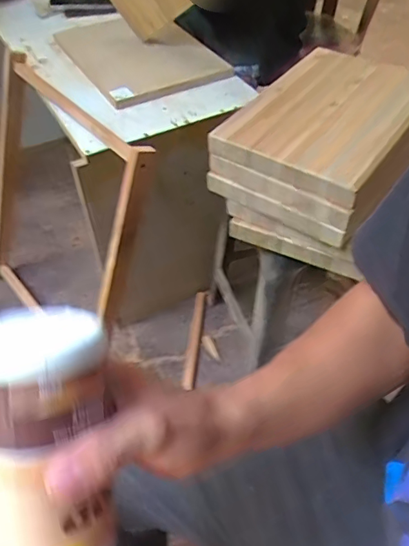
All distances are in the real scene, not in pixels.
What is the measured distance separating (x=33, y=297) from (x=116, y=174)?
51.5cm

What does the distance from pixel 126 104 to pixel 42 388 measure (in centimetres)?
91.7

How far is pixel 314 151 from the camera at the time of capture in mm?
773

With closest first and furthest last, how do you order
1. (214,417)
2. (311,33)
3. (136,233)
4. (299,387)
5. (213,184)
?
1. (214,417)
2. (299,387)
3. (213,184)
4. (136,233)
5. (311,33)

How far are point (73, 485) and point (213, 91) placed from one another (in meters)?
1.002

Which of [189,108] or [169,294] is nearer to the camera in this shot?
[189,108]

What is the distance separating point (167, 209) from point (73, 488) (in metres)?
0.825

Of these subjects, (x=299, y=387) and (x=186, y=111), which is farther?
(x=186, y=111)

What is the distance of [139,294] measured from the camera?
46.95 inches

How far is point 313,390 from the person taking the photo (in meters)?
0.346

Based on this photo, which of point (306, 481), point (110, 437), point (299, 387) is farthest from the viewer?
point (306, 481)

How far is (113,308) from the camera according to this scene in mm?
1179

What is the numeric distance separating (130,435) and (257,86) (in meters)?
1.193

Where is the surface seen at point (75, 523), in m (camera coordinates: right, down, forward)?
(-0.066, 0.129, 0.249)

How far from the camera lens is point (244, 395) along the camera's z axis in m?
0.323

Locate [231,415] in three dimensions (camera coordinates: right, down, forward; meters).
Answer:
(0.017, 0.090, 0.304)

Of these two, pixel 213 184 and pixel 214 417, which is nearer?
pixel 214 417

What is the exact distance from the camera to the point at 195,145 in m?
1.020

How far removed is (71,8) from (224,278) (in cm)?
92.7

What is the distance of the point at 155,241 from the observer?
105.1 cm

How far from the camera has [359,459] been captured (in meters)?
0.463

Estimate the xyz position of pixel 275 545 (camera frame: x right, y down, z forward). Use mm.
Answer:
(65, 251, 440)

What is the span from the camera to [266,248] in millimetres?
882
